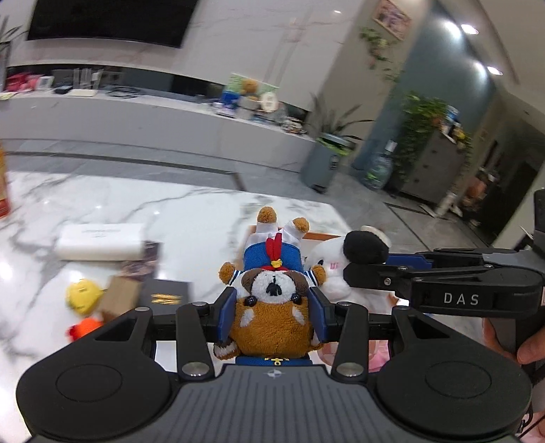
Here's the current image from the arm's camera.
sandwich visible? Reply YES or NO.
NO.
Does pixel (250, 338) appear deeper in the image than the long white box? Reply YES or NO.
NO.
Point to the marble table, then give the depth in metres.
(167, 213), 0.507m
